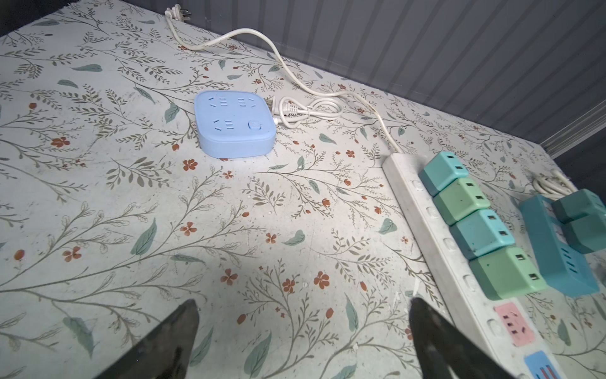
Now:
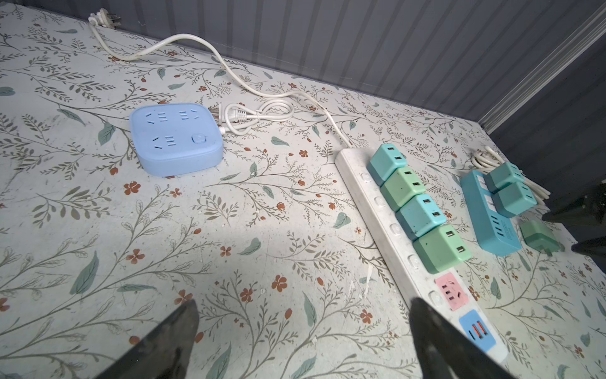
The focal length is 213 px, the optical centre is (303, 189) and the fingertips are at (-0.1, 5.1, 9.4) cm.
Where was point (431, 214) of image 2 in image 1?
[498, 233]
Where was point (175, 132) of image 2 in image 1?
[234, 117]
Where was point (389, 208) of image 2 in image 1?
[443, 221]
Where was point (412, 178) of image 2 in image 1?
[474, 190]
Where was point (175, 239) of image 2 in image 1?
[224, 218]
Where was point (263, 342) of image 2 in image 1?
[303, 337]
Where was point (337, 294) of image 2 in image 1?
[380, 303]
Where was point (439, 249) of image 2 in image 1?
[505, 273]
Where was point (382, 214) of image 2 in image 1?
[435, 226]
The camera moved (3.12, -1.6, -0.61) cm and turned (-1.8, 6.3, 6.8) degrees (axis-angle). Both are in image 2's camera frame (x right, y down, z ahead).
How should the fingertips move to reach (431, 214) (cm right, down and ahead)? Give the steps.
Match in image 1: (498, 233)
Lens distortion: small
Without the rotation = (498, 233) rotated by (1.8, -6.3, -6.8) degrees = (461, 203)
Shift in x = 461 - 431 = 30 px
Pixels from centre = 461 - 303 = 158 px
Depth = (focal length * move right - pixels from centre * move ahead) / shift = (213 * 3.12 - 158 * (-0.61)) / 30 = (664.56 - (-96.38)) / 30 = 760.94 / 30 = 25.4 cm
Right of the camera: about 15.3 cm
Down from the camera: about 2.8 cm
Offset = (right, down, depth) - fingertips = (15.3, 2.8, 25.4) - (-0.1, 5.1, 9.4) = (15.4, -2.3, 16.0) cm
Between the fingers? no
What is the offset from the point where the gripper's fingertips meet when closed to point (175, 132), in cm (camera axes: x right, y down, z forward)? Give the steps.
Match in image 1: (234, 117)
Lens distortion: small
Without the rotation = (234, 117) rotated by (1.8, -6.3, -6.8) degrees = (197, 117)
Shift in x = 197 - 175 = 22 px
Pixels from centre = 197 - 303 = -106 px
Depth = (focal length * move right - pixels from centre * move ahead) / shift = (213 * 3.12 - (-106) * (-0.61)) / 22 = (664.56 - 64.66) / 22 = 599.9 / 22 = 27.3 cm
Right of the camera: about -16.4 cm
Down from the camera: about -6.8 cm
Offset = (right, down, depth) - fingertips = (-16.4, -6.8, 27.3) - (-0.1, 5.1, 9.4) = (-16.3, -11.9, 17.9) cm
Between the fingers? no
